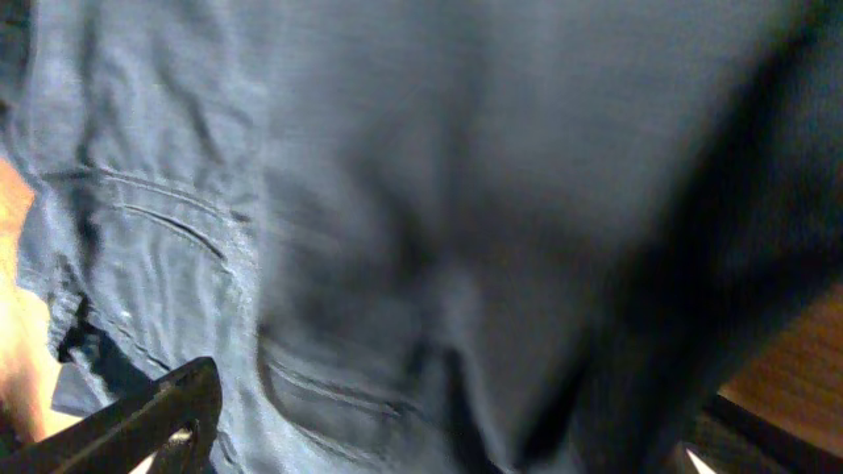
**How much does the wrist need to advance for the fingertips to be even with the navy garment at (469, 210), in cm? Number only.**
3.1

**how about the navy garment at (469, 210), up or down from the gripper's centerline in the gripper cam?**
up

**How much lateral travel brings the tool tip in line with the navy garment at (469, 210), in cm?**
right: 1.3

